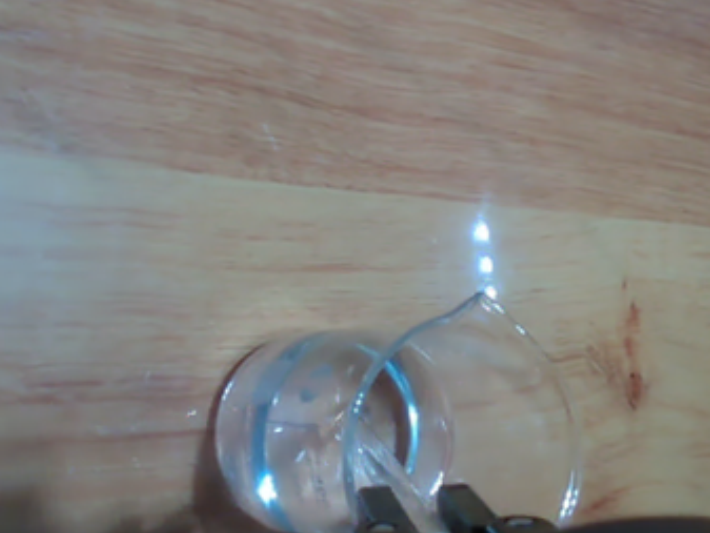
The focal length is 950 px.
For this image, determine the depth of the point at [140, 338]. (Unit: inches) Roughly 13.8 in.
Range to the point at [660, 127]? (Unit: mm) 500 mm.
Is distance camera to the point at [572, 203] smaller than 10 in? no
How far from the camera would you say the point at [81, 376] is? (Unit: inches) Roughly 13.3 in.
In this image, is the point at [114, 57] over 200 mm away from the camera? yes
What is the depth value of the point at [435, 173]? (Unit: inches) Close to 16.8 in.
